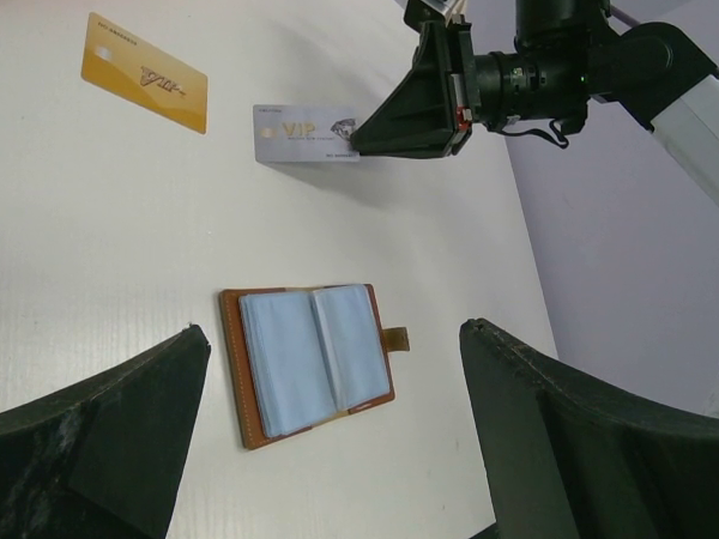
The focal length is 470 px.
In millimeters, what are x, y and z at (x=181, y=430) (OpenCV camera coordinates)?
(-48, 43, 125)

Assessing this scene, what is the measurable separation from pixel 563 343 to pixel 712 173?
0.531 m

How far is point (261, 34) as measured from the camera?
16.66 inches

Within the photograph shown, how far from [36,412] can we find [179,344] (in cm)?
4.9

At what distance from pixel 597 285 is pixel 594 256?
5.1cm

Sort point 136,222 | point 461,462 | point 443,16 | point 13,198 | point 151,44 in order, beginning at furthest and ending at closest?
point 461,462
point 443,16
point 151,44
point 136,222
point 13,198

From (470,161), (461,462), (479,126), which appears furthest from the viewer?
(479,126)

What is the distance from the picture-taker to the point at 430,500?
1.392 ft

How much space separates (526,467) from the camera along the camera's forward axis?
0.313 feet

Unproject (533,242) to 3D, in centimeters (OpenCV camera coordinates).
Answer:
(32.9, -5.1, 88.8)

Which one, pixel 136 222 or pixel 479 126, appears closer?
pixel 136 222

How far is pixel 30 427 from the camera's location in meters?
0.068

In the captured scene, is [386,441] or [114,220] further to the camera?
[386,441]

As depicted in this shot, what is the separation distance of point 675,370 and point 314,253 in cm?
63.7

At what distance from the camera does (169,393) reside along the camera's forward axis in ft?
0.382

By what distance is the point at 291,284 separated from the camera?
363 mm

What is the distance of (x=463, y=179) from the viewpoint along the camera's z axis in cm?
69.2

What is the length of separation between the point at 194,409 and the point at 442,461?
1.223 feet

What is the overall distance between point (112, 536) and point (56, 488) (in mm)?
24

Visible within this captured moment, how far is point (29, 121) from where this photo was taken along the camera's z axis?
0.813ft

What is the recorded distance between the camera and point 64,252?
0.797 ft

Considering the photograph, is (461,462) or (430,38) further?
(461,462)

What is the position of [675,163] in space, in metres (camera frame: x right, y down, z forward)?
(0.508, -0.171, 0.753)
